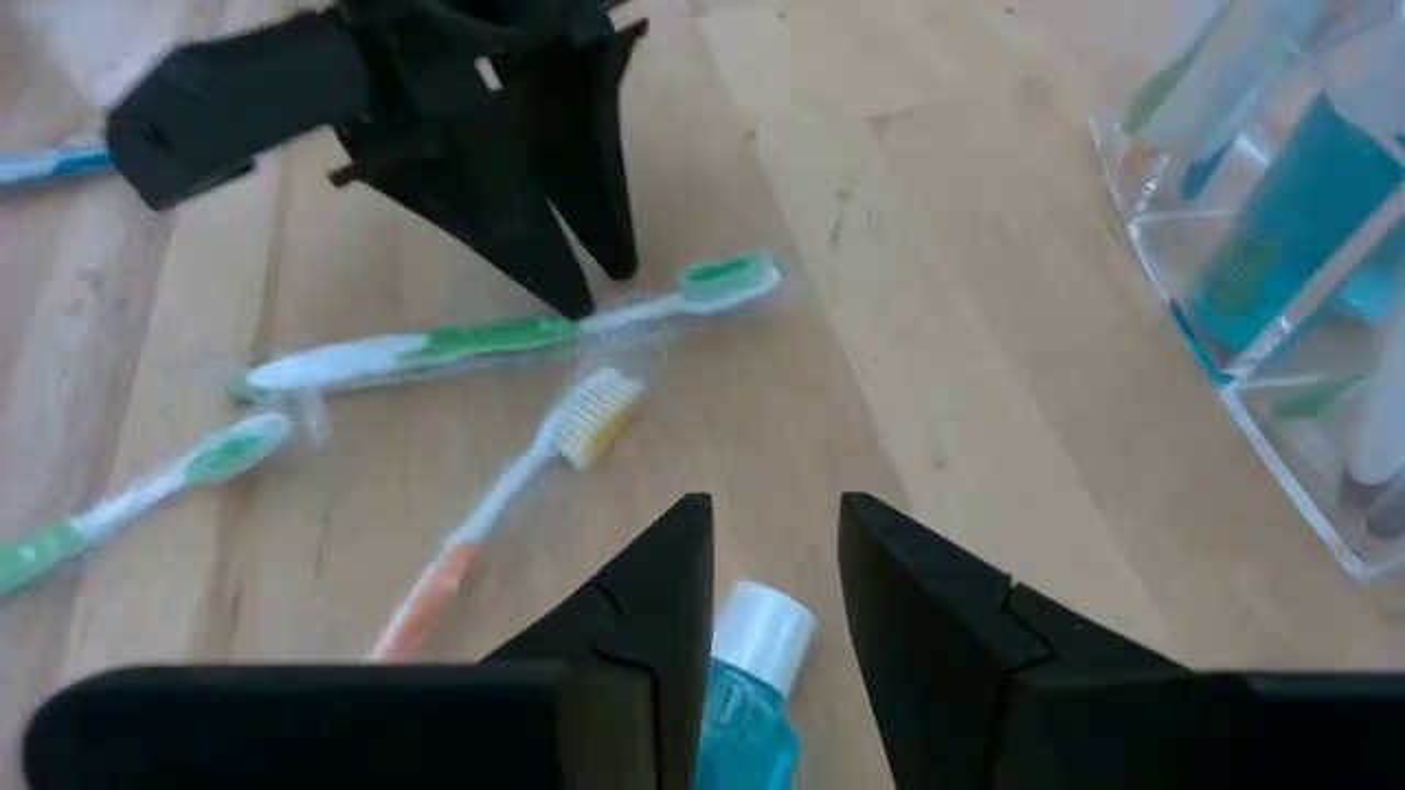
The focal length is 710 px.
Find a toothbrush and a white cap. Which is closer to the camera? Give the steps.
Toothbrush: pixel (246, 442), depth ≈ 21.0 cm
White cap: pixel (762, 628), depth ≈ 16.0 cm
Compare the depths: 16.0 < 21.0
Closer to the camera: white cap
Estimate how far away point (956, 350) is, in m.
0.219
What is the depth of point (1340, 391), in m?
0.178
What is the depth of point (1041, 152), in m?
0.262
